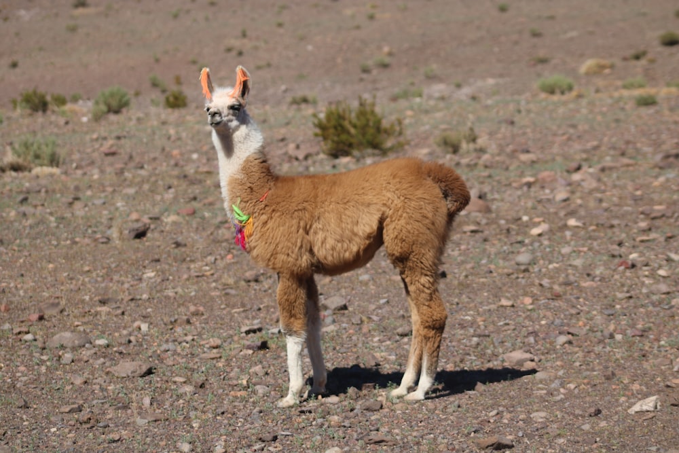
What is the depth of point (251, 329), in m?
8.531
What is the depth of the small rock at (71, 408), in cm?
667.2
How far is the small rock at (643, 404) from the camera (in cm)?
624.4
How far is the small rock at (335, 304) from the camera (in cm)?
917.2
